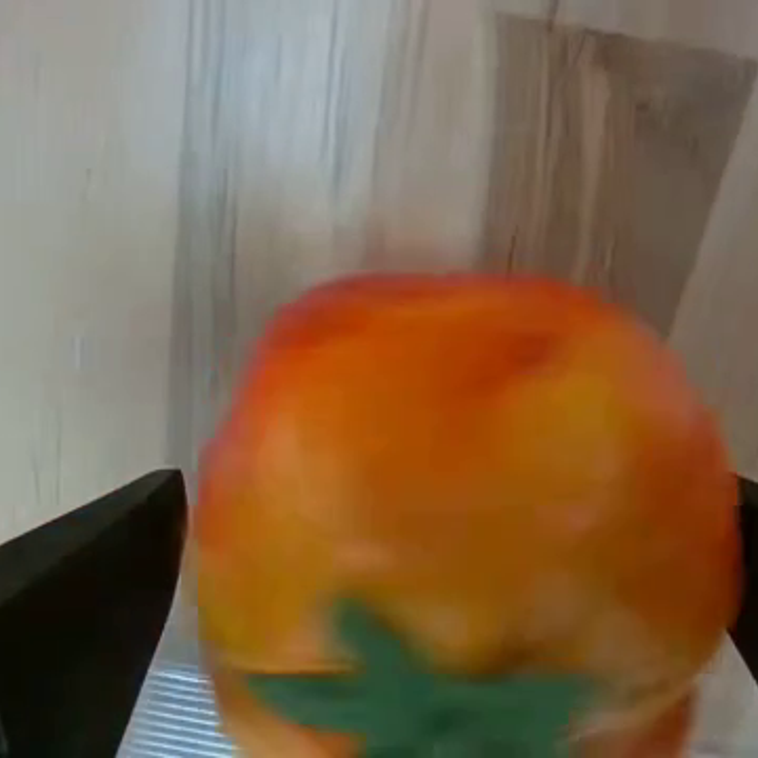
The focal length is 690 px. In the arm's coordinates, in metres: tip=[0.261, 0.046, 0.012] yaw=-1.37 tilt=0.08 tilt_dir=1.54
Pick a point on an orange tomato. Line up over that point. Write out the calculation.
Orange tomato: pixel (468, 508)
Going straight down, the gripper lands at: (435, 505)
Error right in the image ≈ 0.004 m
Error up in the image ≈ 0.018 m
Image right, in the arm's axes = (cos(yaw), sin(yaw)) = (cos(-1.37), sin(-1.37)) = (0.199, -0.980)
Image up, in the arm's axes = (-sin(yaw), cos(yaw)) = (0.980, 0.199)
Move = error right · image right + error up · image up = 0.004 · (0.199, -0.980) + 0.018 · (0.980, 0.199) = (0.018, 0.000) m
Goal = tip + move = (0.261, 0.046) + (0.018, 0.000) = (0.279, 0.046) m
Distance to move = √(0.018² + 0.000²) = 0.018 m
Lined up before the move (within 0.02 m)? 0.018 < 0.02, so yes
